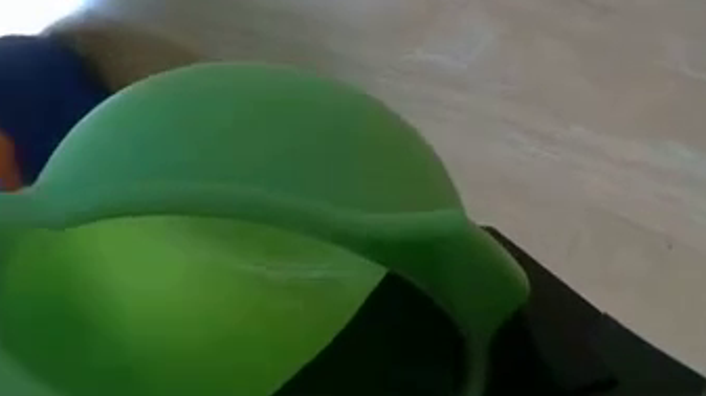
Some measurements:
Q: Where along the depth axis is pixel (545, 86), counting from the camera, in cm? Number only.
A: 18.4
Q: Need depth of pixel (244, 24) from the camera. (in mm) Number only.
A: 228
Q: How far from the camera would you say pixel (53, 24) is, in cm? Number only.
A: 27.7
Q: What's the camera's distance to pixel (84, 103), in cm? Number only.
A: 26.4
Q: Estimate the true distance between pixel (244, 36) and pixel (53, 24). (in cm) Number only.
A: 9.7
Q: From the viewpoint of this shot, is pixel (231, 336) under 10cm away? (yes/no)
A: No.
